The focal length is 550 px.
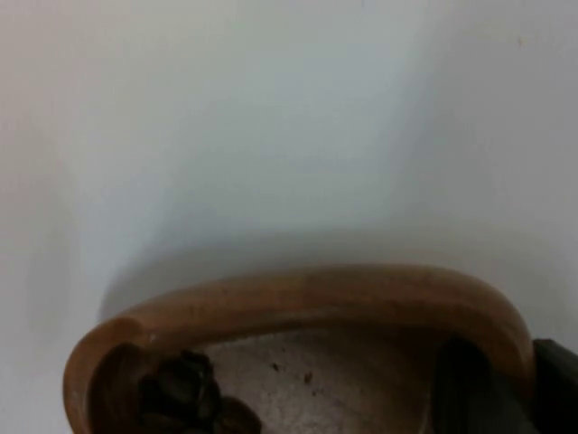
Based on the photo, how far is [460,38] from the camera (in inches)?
4.59

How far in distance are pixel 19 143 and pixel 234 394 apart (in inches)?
2.96

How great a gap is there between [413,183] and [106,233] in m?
0.071

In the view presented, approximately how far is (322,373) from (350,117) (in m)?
0.056

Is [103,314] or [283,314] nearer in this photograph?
[283,314]

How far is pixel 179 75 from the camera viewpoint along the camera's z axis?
0.122 metres

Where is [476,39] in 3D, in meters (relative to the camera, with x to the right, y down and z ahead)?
(0.039, -0.041, 0.116)

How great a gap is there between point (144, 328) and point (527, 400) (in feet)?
0.242

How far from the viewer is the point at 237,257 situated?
126mm

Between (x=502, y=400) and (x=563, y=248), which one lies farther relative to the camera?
(x=563, y=248)

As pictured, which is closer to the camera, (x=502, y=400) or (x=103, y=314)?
(x=502, y=400)

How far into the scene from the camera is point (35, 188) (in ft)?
0.420

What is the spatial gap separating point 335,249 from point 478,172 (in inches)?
1.37

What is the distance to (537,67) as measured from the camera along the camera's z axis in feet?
0.381

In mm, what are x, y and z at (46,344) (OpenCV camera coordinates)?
(-57, 27, 132)

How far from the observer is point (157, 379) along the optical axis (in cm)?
11.9

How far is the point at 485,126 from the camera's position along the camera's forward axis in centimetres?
11.8

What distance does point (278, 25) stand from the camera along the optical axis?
0.119 metres

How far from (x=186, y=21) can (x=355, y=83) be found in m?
0.039

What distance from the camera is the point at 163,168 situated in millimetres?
125

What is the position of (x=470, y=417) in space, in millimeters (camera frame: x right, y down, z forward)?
(29, 29, 87)
